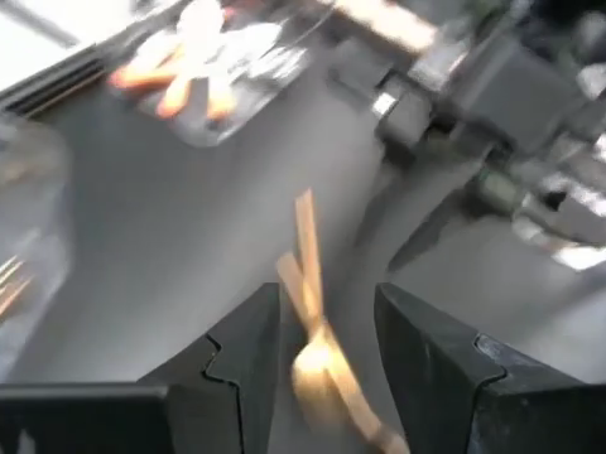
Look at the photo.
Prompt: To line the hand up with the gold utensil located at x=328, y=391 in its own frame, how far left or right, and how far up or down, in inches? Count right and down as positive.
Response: 0.7, 6.4

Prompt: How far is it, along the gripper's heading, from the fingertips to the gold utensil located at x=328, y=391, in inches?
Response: 5.9

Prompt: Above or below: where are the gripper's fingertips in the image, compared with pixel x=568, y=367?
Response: above

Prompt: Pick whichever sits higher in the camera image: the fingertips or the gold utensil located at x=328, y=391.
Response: the fingertips

